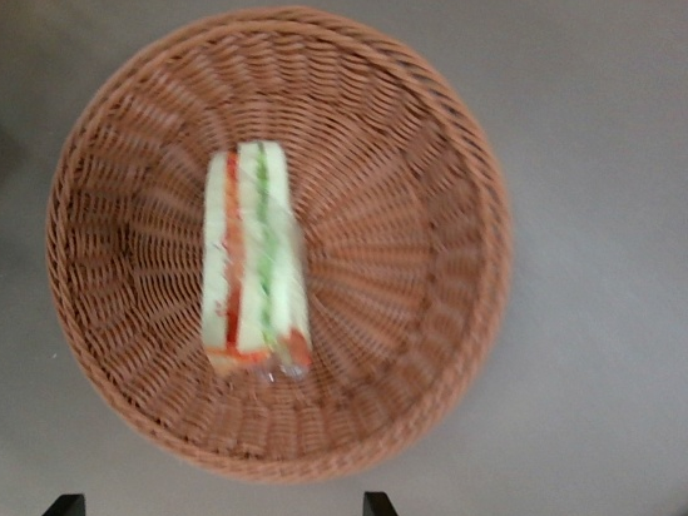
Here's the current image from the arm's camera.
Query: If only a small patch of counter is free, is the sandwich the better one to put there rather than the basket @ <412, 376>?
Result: yes
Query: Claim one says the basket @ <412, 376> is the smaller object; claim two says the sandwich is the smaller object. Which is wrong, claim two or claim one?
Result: claim one
